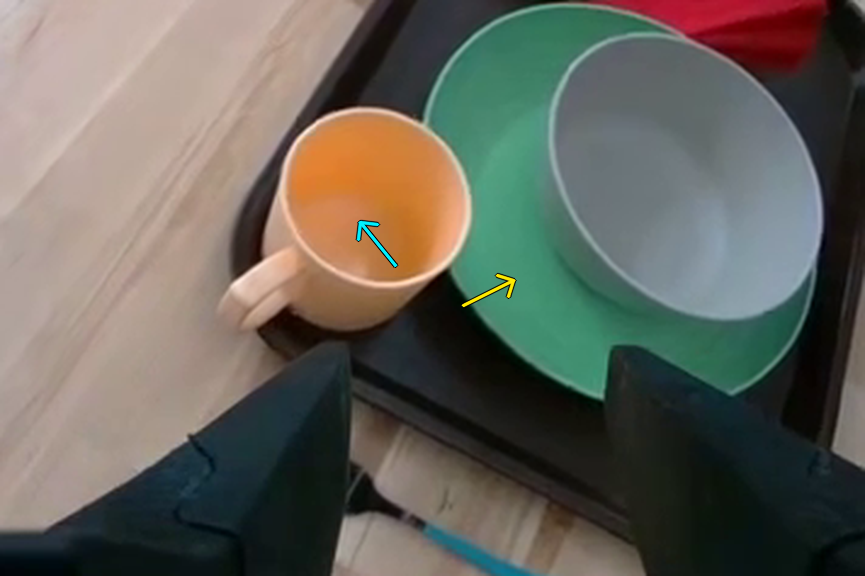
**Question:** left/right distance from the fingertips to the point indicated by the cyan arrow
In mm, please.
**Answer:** Left by 42 millimeters.

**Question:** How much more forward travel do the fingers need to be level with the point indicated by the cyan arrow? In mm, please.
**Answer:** ~306 millimeters.

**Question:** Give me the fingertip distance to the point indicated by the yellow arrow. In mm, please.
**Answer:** ~340 millimeters.

